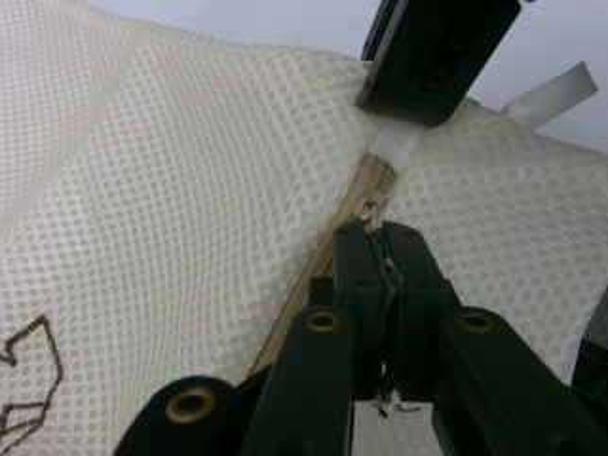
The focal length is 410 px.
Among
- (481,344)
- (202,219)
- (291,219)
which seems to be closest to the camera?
(481,344)

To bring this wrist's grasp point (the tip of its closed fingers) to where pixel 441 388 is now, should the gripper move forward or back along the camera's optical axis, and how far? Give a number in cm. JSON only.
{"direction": "back", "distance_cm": 4.2}

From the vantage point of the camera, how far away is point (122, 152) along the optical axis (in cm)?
17.7

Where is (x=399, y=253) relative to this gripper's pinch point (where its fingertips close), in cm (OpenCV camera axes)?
(0.1, -0.2, -2.6)

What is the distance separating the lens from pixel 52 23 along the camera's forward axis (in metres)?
0.22

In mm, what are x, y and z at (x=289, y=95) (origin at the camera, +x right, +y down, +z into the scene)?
(-4, -39, 122)

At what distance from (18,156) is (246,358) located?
0.15m

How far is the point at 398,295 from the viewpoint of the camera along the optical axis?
77 mm

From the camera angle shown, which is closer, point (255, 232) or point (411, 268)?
point (411, 268)

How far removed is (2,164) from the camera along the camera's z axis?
0.19 metres

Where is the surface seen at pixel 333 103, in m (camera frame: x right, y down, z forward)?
(0.009, -0.038, 0.125)

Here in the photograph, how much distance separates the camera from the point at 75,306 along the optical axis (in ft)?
0.52

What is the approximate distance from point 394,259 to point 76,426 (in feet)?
0.42

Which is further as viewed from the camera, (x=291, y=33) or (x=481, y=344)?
(x=291, y=33)

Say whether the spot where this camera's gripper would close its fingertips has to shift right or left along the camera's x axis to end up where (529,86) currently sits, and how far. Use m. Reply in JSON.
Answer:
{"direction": "right", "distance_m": 0.093}

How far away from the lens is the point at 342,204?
109 millimetres

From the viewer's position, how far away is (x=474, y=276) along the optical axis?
124 millimetres

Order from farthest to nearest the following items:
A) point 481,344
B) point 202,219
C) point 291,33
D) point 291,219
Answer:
point 291,33 > point 202,219 > point 291,219 > point 481,344

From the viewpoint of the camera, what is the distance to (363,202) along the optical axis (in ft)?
0.36

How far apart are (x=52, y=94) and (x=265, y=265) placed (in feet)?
0.51

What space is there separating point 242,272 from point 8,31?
7.72 inches

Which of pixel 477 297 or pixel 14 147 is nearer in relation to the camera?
pixel 477 297

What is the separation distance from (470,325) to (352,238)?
3.7cm

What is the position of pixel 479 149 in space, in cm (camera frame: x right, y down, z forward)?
(5.8, -2.6, 13.2)

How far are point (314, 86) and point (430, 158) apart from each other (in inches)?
1.59

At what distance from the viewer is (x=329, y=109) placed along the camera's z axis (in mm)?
125

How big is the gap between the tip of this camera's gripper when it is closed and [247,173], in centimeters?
5.2
